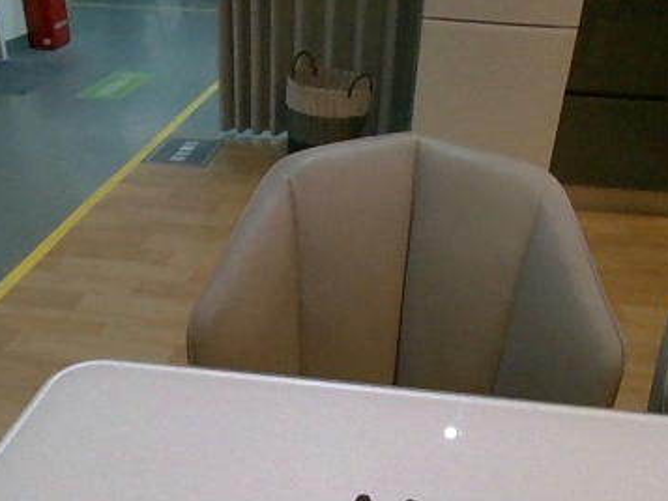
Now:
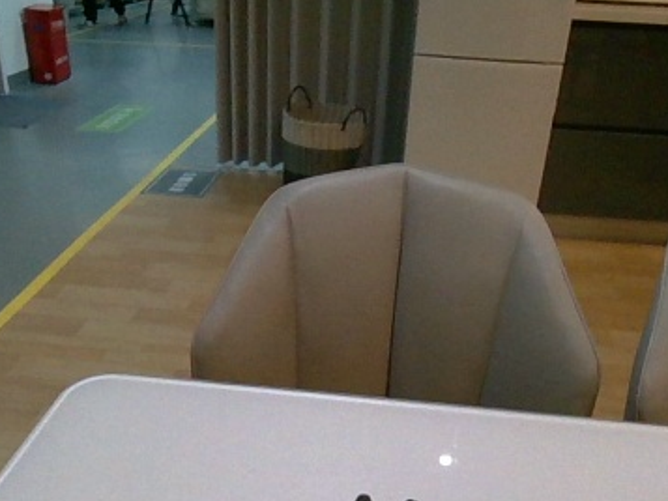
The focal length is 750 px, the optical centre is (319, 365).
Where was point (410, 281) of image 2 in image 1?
[420, 258]
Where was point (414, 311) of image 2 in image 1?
[424, 290]
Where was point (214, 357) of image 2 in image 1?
[211, 340]
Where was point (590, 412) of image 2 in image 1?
[612, 401]
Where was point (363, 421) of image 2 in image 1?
[370, 410]
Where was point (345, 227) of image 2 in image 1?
[351, 200]
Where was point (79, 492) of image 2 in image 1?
[64, 489]
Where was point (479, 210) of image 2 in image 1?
[496, 182]
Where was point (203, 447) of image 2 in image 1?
[197, 439]
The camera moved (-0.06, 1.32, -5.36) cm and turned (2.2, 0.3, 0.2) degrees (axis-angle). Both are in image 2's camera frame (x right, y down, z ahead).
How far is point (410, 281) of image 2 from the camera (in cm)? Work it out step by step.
Same point in image 1: (420, 258)
Lens distortion: small
With the camera's turn undone = (420, 258) rotated by (-2.2, -0.3, -0.2) degrees = (415, 287)
Parallax in y = 287 - 281 = 6 px, too small to triangulate
Estimated depth ~ 93.5 cm
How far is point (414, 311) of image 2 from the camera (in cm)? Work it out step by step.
Same point in image 1: (424, 290)
Lens distortion: small
With the camera's turn undone = (424, 290) rotated by (-2.2, -0.3, -0.2) degrees = (419, 319)
Parallax in y = 319 - 311 = 8 px, too small to triangulate
Estimated depth ~ 94.1 cm
